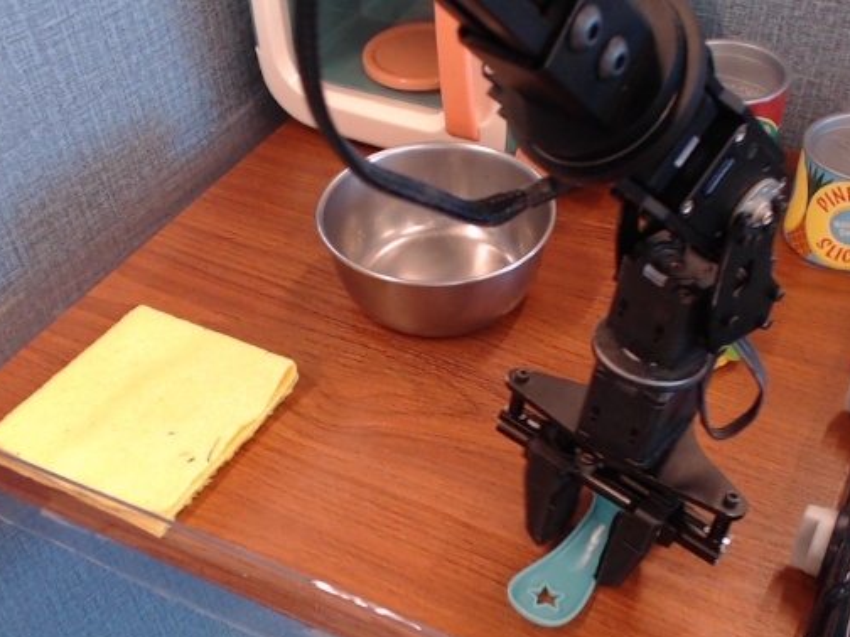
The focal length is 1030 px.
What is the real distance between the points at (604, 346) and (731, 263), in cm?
5.7
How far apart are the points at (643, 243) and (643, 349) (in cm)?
3.5
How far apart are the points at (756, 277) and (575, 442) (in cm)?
10.8
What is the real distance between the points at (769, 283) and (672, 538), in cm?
10.5
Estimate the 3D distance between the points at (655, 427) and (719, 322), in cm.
4.9
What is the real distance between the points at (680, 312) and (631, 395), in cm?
4.2
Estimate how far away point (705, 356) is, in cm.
34.7
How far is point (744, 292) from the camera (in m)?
0.321
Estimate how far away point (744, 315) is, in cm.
33.1
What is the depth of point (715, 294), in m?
0.310
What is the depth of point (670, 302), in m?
0.322
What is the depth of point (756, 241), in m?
0.304
